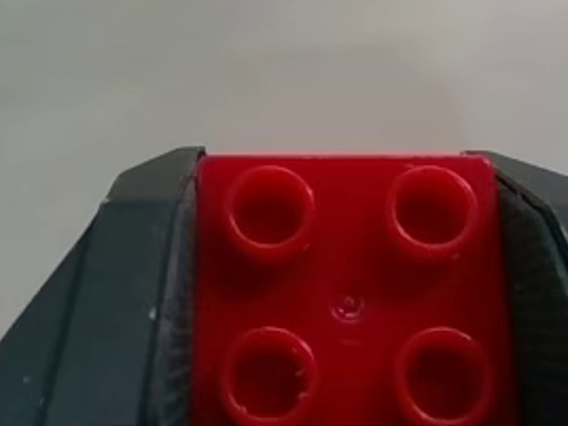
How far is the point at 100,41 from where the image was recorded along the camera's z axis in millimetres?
114

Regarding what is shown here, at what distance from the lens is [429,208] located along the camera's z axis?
3.31 inches

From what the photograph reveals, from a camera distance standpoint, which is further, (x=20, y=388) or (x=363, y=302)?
(x=363, y=302)

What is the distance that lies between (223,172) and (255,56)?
32mm

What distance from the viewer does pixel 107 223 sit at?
74mm

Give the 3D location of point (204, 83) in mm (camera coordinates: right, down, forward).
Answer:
(-11, -17, 111)

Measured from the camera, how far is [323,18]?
0.373 feet

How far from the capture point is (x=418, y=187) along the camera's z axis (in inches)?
3.28

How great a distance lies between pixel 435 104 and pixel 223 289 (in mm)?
42

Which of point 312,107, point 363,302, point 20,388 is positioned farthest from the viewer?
point 312,107

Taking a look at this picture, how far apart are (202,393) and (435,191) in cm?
3.0

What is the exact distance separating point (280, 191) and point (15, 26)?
5.3 centimetres

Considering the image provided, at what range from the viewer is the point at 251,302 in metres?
0.08

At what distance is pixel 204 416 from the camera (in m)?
0.08

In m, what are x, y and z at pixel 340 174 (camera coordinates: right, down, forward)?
(0.006, -0.004, 0.085)

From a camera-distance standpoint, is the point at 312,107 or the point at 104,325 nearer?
the point at 104,325

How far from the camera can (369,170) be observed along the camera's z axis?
0.277 feet

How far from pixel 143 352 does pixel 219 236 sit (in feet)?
0.08

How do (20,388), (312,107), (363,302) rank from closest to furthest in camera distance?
(20,388), (363,302), (312,107)

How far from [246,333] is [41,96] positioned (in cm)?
5.0

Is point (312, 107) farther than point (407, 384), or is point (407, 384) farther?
point (312, 107)

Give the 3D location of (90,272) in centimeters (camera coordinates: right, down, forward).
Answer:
(-1.6, 0.5, 6.9)

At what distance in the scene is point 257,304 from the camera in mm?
84
